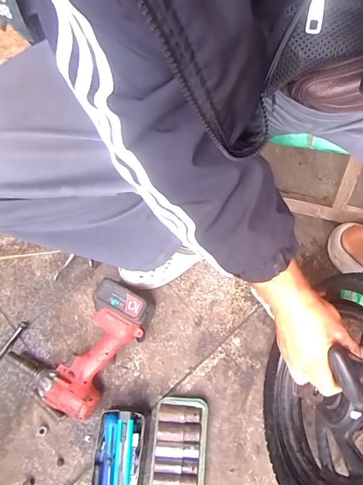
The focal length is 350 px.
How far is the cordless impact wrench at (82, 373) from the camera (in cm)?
68.4
